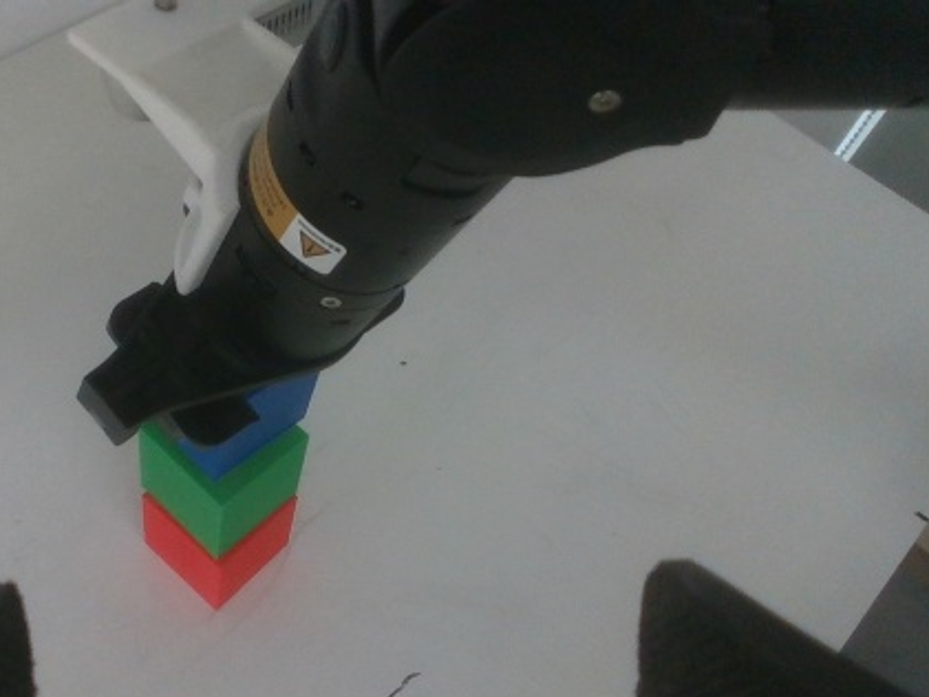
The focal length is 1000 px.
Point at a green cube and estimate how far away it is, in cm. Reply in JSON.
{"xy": [223, 506], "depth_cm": 38.8}
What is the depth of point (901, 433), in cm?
57.0
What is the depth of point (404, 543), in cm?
51.2
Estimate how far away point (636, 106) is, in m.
0.186
